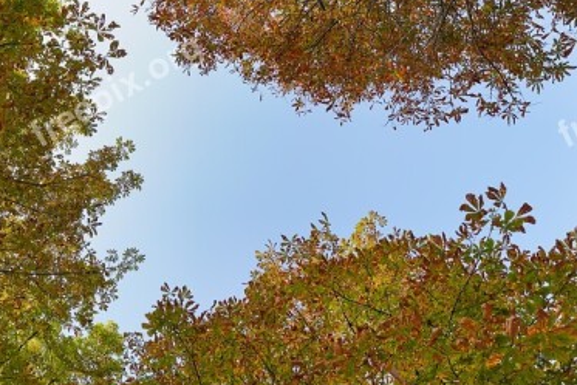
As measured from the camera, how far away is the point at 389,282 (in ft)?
18.5

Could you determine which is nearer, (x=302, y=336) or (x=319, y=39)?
(x=302, y=336)

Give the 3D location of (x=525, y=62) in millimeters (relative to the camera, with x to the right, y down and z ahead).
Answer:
(2868, -1697, 7432)

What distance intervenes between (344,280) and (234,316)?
1211 mm

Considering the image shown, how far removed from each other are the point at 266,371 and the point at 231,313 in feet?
1.98

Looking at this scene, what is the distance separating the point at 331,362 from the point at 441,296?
1.00 meters

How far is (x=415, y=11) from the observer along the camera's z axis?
7556mm

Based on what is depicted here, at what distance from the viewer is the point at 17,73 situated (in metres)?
4.81

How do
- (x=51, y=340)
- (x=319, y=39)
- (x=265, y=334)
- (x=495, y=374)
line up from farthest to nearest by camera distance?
1. (x=319, y=39)
2. (x=51, y=340)
3. (x=265, y=334)
4. (x=495, y=374)

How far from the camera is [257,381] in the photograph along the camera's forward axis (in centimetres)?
479

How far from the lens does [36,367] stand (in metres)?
6.58

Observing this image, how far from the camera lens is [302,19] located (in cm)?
783

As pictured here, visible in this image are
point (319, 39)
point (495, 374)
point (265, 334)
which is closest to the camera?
point (495, 374)

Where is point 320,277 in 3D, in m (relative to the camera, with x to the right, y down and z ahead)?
(0.25, 0.82, 5.53)

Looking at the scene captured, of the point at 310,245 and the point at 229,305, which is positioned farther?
the point at 310,245

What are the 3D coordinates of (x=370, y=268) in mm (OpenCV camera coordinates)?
(718, 711, 5522)

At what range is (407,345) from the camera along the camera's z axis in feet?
13.4

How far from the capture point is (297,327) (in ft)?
18.1

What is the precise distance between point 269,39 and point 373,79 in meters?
1.76

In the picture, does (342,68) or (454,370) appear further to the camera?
(342,68)

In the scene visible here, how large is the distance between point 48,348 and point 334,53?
19.2 ft

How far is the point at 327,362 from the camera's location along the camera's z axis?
475 cm

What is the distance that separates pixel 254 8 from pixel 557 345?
6.15 metres
